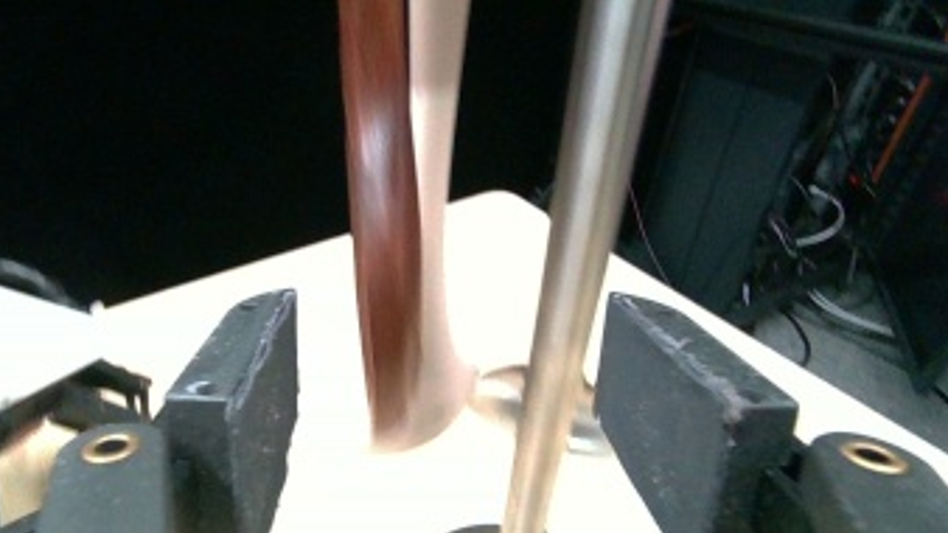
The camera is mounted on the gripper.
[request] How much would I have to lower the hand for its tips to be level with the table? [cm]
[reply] About 25.9cm.
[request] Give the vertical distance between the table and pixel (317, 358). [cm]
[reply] About 0.0cm.
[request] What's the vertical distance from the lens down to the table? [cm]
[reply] About 33.0cm.
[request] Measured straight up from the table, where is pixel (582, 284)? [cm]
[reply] About 23.0cm.
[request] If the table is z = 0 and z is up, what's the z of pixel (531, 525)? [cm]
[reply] About 11.7cm.
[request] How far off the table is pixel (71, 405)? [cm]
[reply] About 10.3cm.
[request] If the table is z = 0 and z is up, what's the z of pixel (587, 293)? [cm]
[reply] About 22.7cm.
